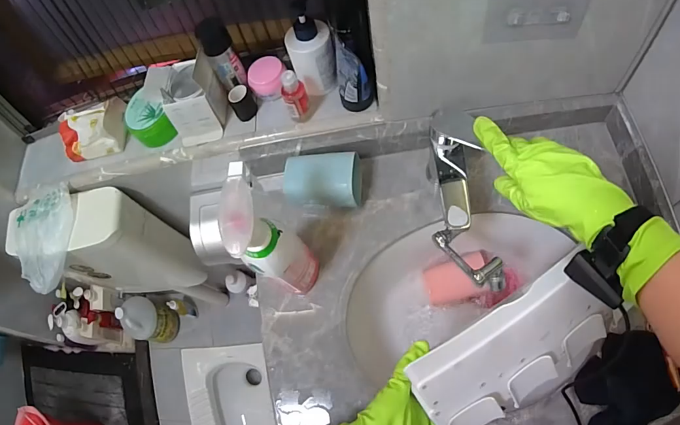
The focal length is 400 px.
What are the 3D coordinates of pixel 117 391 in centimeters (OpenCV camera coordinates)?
(-91.0, 71.3, 130.4)

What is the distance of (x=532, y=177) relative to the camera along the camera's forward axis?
36.5 cm

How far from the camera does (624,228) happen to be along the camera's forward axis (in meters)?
0.279

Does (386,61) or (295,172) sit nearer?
(386,61)

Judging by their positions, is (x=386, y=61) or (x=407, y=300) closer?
(x=386, y=61)

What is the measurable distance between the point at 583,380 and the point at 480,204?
1.005 feet

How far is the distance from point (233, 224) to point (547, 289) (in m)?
0.318

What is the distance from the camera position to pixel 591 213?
0.306 m

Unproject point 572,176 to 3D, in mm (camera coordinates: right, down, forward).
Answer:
(220, -31, 336)

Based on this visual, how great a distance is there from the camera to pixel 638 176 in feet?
1.642

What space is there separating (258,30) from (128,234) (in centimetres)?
41.6

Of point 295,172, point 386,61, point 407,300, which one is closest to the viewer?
point 386,61

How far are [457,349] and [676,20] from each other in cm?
49.5

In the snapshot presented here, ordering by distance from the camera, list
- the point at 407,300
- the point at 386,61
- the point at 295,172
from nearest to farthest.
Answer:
the point at 386,61 < the point at 295,172 < the point at 407,300

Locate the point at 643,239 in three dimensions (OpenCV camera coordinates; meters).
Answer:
(0.248, 0.029, 0.265)

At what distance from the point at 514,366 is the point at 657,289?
18.9 centimetres

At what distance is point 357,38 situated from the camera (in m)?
0.505

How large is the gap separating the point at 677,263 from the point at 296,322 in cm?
46.6

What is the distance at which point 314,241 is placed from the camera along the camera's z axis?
1.918 ft

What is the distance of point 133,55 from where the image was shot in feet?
1.871

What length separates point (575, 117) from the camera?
1.816 feet

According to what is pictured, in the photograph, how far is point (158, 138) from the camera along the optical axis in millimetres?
597
